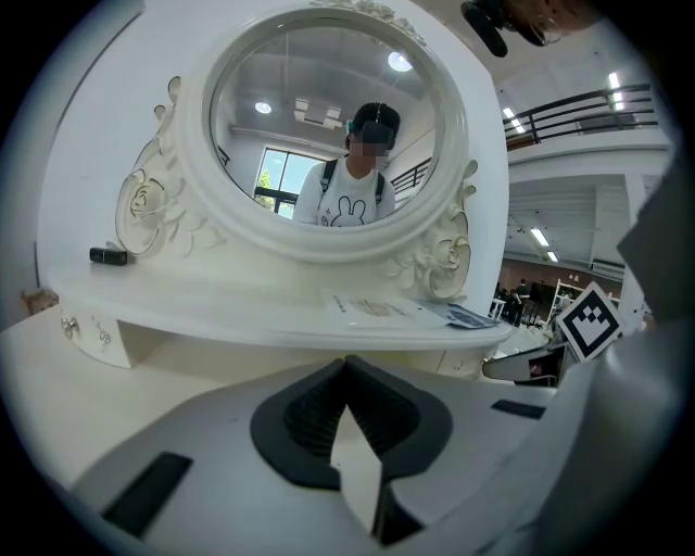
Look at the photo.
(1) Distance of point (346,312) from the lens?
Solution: 17.6 centimeters.
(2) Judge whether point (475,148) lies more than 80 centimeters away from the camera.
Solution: No.
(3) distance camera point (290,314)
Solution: 14.9 centimeters.
